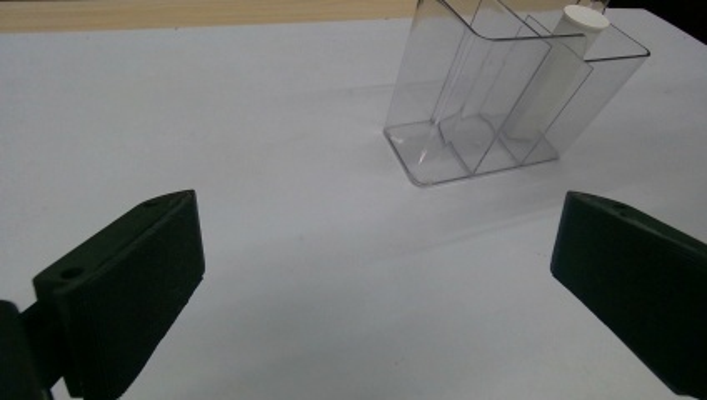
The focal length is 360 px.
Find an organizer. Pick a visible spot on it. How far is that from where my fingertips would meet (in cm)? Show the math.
Where the fingertips would meet: pixel (385, 206), depth ≈ 11.2 cm
Organizer: pixel (504, 90), depth ≈ 18.6 cm
Forward = object depth - fingertip depth = 18.6 - 11.2 = 7.4 cm
Right of the fingertips ≈ 6.8 cm
Down from the fingertips ≈ -5.8 cm
Total distance = √(forward² + right² + down²) = √(7.4² + 6.8² + (-5.8)²) = 11.6 cm
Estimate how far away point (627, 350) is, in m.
0.185
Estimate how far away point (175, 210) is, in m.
0.077
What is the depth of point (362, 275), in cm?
19.1
